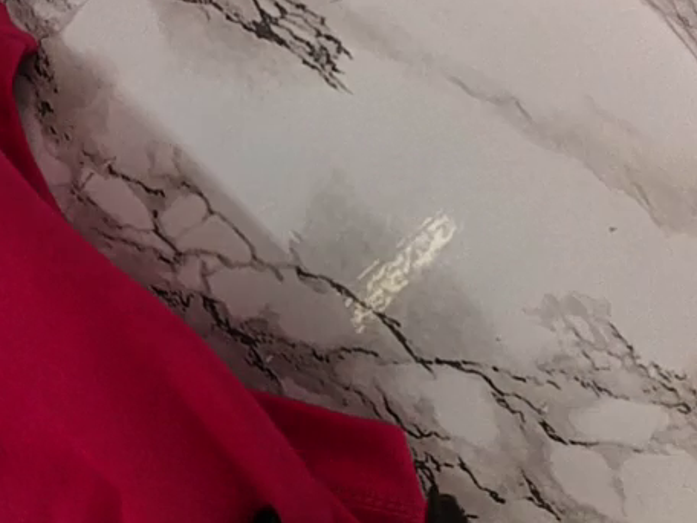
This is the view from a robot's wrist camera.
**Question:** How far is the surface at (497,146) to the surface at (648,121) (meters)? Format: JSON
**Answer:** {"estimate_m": 0.050}

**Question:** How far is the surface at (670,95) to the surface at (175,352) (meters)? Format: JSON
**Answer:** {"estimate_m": 0.149}

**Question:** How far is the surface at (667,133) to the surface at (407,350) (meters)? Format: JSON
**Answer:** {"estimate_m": 0.098}

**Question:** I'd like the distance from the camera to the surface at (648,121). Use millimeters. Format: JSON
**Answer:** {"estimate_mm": 130}

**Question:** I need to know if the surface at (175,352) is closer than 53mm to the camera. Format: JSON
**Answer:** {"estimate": false}

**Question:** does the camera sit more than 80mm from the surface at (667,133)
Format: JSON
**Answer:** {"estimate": true}

